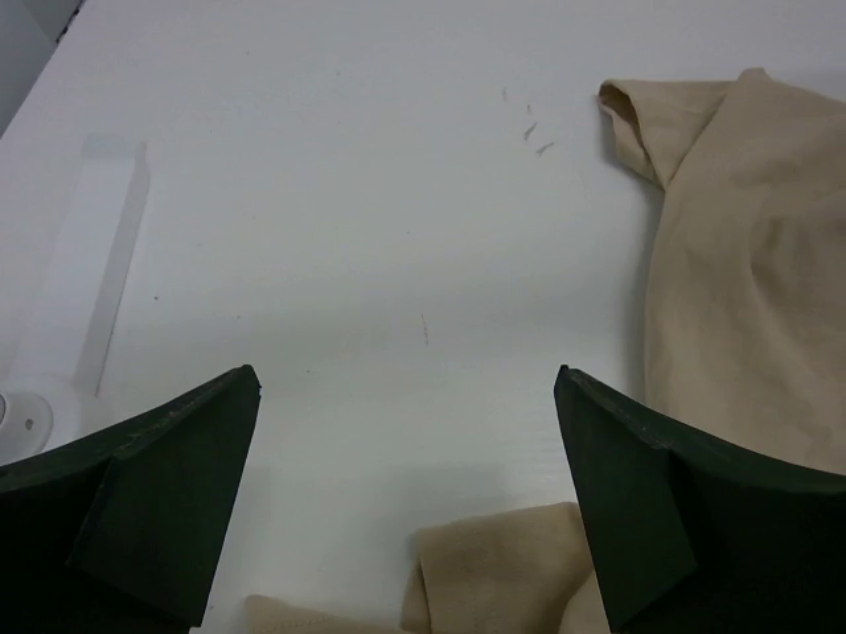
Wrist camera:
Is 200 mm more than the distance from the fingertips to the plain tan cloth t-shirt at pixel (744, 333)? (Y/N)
Y
